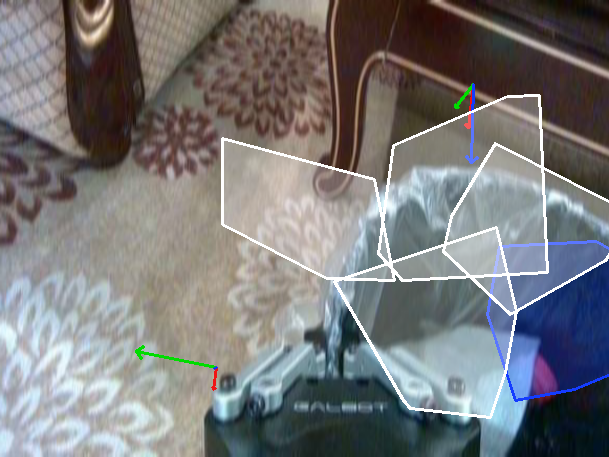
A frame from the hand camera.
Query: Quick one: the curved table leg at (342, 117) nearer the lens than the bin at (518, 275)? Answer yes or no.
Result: No
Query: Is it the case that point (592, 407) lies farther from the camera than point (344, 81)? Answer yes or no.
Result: No
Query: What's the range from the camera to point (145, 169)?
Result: 31.6 in
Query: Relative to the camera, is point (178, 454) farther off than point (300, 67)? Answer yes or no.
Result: No
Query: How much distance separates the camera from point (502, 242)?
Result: 9.0 in
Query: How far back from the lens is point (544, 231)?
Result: 8.7 in
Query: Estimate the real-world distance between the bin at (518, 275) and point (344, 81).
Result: 19.8 in
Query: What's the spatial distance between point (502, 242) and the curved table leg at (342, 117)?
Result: 20.5 in
